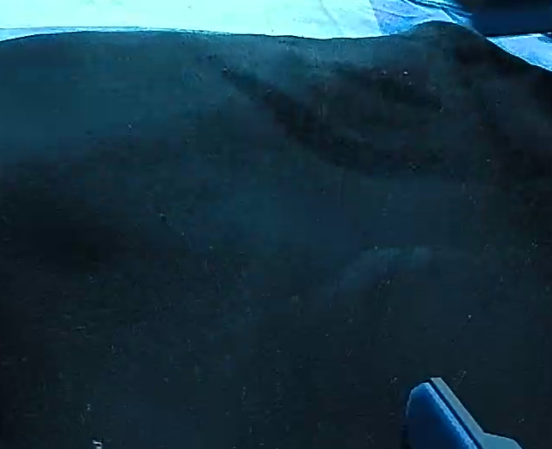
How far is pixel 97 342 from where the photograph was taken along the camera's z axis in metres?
0.11

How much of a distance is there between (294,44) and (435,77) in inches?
2.36

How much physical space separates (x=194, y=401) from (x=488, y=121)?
15.8cm

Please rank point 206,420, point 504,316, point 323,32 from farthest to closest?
point 323,32 → point 504,316 → point 206,420

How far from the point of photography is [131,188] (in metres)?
0.13

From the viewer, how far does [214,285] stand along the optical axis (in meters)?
0.12

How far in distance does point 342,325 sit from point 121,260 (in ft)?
0.18

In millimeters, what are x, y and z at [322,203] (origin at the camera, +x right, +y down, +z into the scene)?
(13, -6, 149)

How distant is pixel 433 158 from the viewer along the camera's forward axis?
175 millimetres

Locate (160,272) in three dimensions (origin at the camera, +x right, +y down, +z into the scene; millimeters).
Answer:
(-27, 11, 122)

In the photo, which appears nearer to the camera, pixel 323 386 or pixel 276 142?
pixel 323 386

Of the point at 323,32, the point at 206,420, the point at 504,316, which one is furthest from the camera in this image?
the point at 323,32

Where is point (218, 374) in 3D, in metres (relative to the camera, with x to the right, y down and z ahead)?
(-0.012, 0.033, 0.112)

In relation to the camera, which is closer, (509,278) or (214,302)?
(214,302)

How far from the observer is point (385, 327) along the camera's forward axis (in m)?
0.13

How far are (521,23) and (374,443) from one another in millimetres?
216

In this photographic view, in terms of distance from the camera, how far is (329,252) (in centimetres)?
14.0

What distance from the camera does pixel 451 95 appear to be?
198 mm

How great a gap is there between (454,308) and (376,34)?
149 millimetres

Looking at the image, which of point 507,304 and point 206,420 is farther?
point 507,304

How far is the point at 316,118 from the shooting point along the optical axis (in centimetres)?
16.6

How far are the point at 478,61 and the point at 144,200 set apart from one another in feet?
0.55

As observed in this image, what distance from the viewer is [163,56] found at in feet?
0.53
